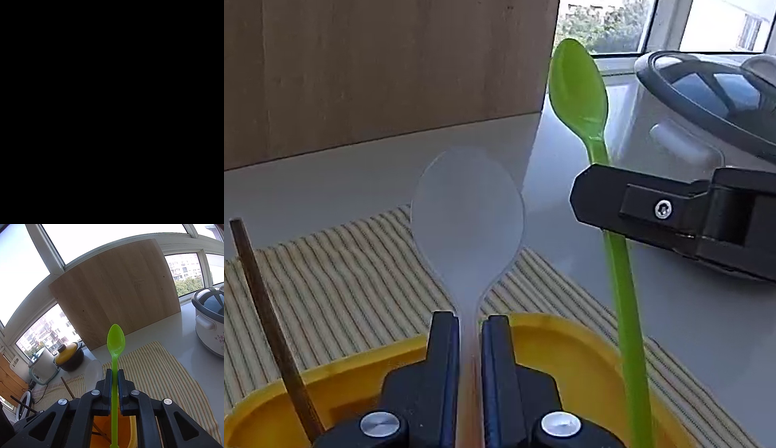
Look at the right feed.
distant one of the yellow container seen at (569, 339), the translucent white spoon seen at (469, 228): yellow container
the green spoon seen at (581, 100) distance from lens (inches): 6.5
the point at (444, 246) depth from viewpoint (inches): 5.3
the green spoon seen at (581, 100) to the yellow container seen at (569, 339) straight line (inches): 3.4
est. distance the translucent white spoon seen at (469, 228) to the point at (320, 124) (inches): 16.3
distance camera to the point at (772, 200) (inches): 2.7
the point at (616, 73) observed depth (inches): 34.5
